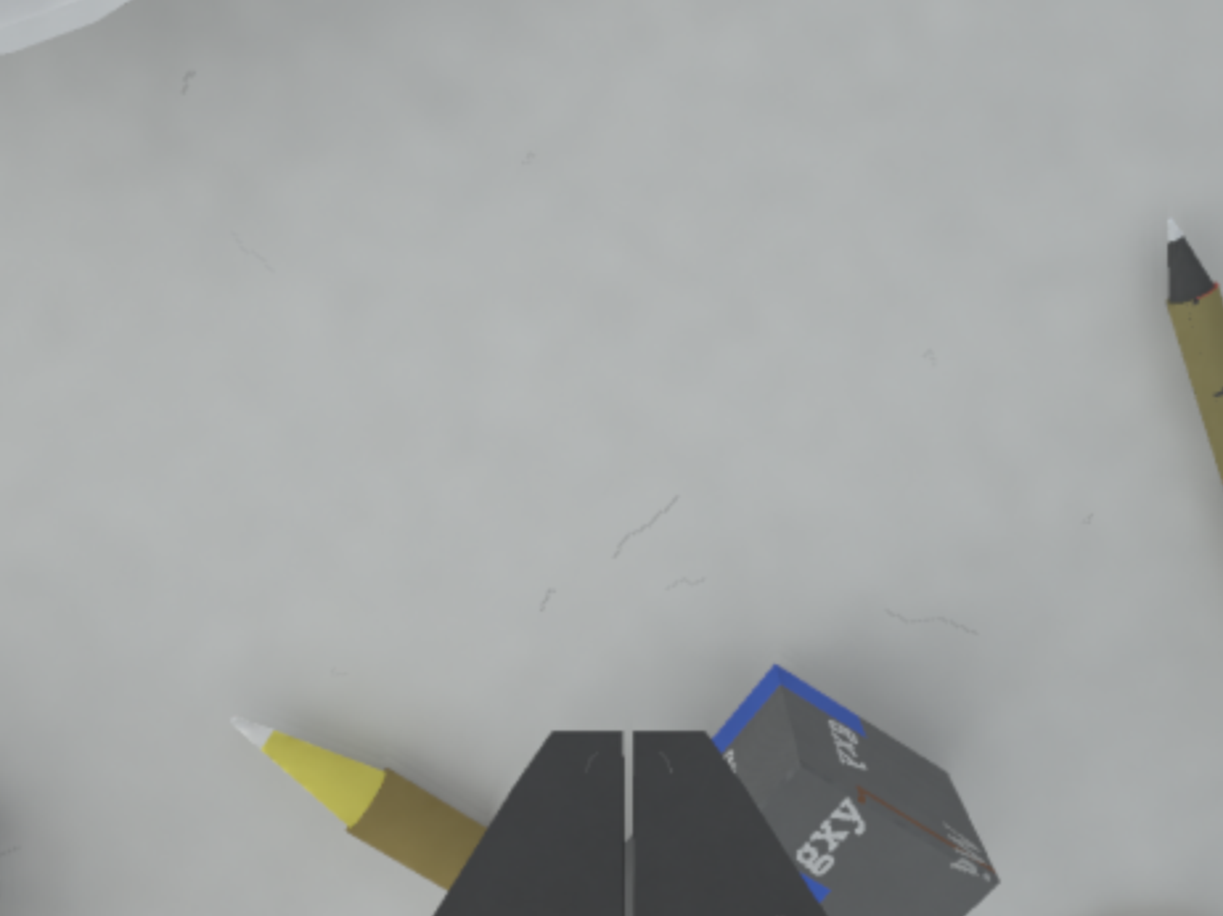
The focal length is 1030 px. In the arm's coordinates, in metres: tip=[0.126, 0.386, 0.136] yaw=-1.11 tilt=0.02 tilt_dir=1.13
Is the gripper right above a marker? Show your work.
Marker: pixel (382, 808)
Where the gripper would land: (634, 452)
Error right in the picture ≈ -0.056 m
Error up in the picture ≈ -0.077 m
Picture right, in the arm's axes = (cos(yaw), sin(yaw)) = (cos(-1.11), sin(-1.11)) = (0.445, -0.896)
Picture up, in the arm's axes = (-sin(yaw), cos(yaw)) = (0.896, 0.445)
Move = error right * picture right + error up * picture up = -0.056 * (0.445, -0.896) + (-0.077) * (0.896, 0.445) = (-0.094, 0.016) m
Goal = tip + move = (0.126, 0.386) + (-0.094, 0.016) = (0.032, 0.402) m
Length of the move = sqrt((-0.094)^2 + 0.016^2) = 0.095 m
Lined up (within 0.02 m)? 0.095 >= 0.02, so no
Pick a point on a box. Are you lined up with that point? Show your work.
Box: pixel (853, 824)
Where the gripper would land: (634, 452)
Error right in the picture ≈ 0.042 m
Error up in the picture ≈ -0.062 m
Picture right, in the arm's axes = (cos(yaw), sin(yaw)) = (cos(-1.11), sin(-1.11)) = (0.445, -0.896)
Picture up, in the arm's axes = (-sin(yaw), cos(yaw)) = (0.896, 0.445)
Move = error right * picture right + error up * picture up = 0.042 * (0.445, -0.896) + (-0.062) * (0.896, 0.445) = (-0.037, -0.065) m
Goal = tip + move = (0.126, 0.386) + (-0.037, -0.065) = (0.089, 0.321) m
Length of the move = sqrt((-0.037)^2 + (-0.065)^2) = 0.075 m
Lined up (within 0.02 m)? 0.075 >= 0.02, so no
